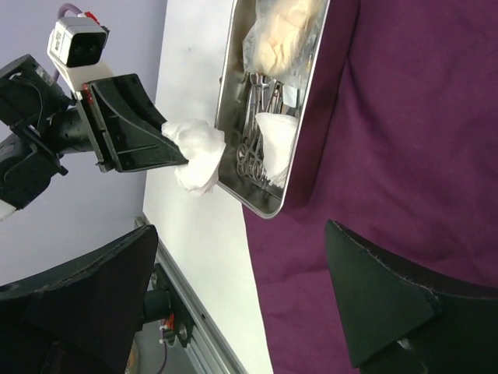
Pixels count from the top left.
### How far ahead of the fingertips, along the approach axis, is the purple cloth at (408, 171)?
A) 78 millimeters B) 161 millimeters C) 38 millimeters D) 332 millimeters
A

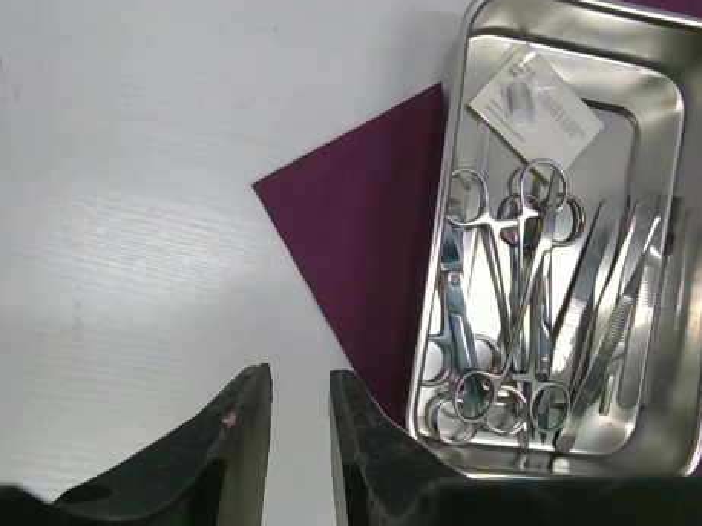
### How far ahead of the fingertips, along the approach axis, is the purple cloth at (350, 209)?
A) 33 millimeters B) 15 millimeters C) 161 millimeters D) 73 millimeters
C

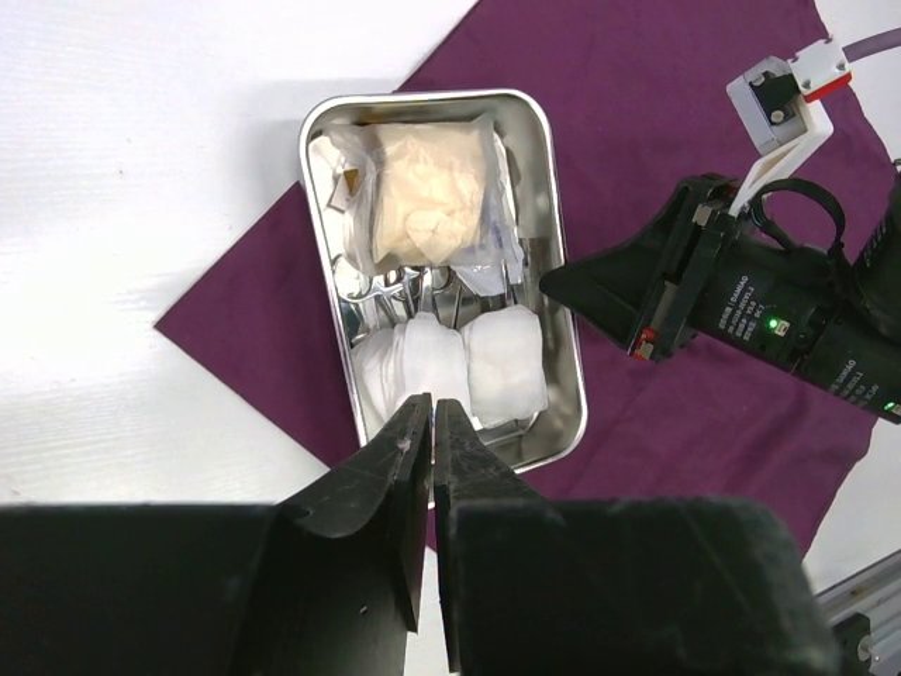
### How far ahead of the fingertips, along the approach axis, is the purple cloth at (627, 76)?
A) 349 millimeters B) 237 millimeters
A

